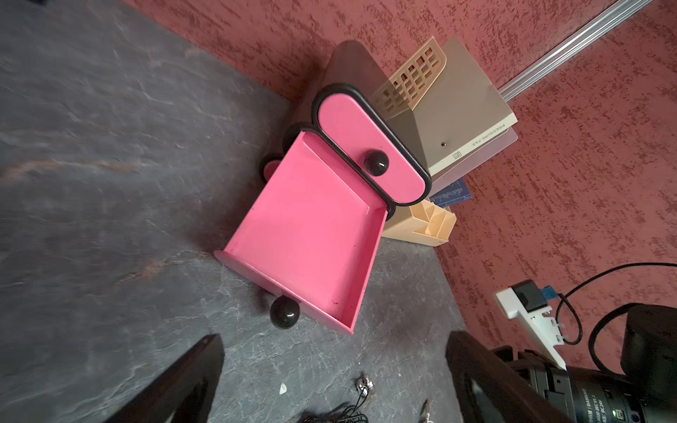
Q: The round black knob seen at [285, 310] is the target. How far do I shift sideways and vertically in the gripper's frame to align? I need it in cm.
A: Left 5.0 cm / down 10.3 cm.
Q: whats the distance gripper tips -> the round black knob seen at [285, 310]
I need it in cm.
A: 15.7 cm.
